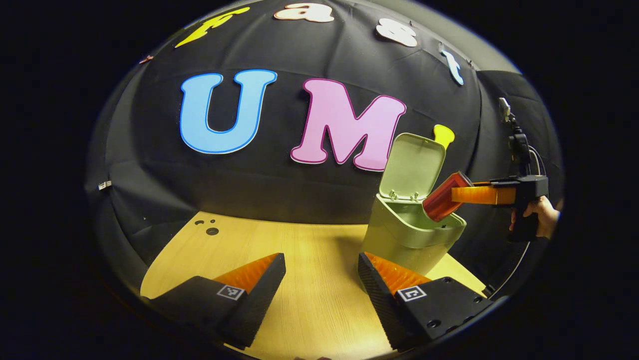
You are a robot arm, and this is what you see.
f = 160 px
(1) Which one's nearer, the spot at (209,249) or the spot at (235,191)?
Solution: The spot at (209,249).
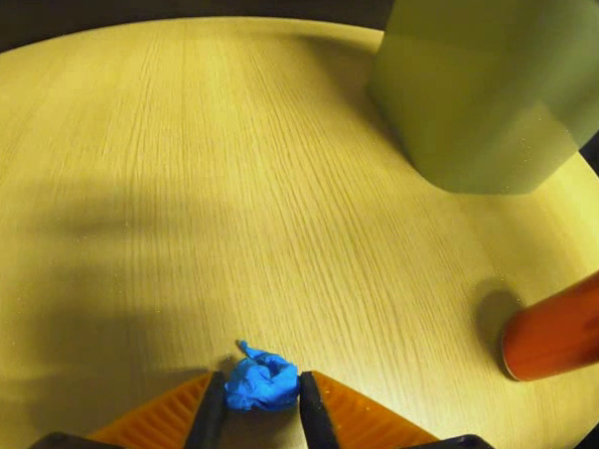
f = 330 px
(2) Which one's nearer, the spot at (278,390) or the spot at (87,239)?
Solution: The spot at (278,390).
